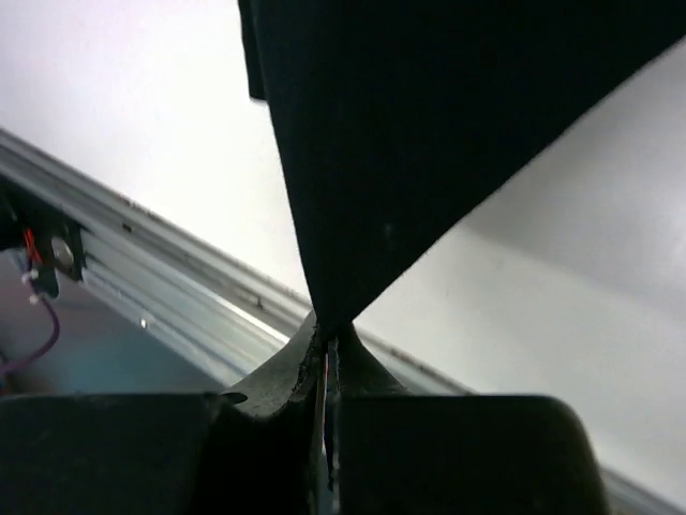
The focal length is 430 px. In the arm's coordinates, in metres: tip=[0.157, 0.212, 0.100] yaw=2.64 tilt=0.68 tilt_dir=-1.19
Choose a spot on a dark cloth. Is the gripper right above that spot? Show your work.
Dark cloth: pixel (408, 106)
Going straight down, the gripper lands at: (419, 238)
Gap right in the image ~ 0.003 m
Gap up in the image ~ 0.065 m
Image right, in the arm's axes = (cos(yaw), sin(yaw)) = (cos(2.64), sin(2.64)) = (-0.877, 0.481)
Image up, in the arm's axes = (-sin(yaw), cos(yaw)) = (-0.481, -0.877)
Move = gap right * image right + gap up * image up = 0.003 * (-0.877, 0.481) + 0.065 * (-0.481, -0.877) = (-0.034, -0.056) m
Target = tip + move = (0.157, 0.212) + (-0.034, -0.056) = (0.123, 0.156) m
Distance to move = sqrt((-0.034)**2 + (-0.056)**2) = 0.066 m
Lined up (within 0.02 m)? 0.066 >= 0.02, so no
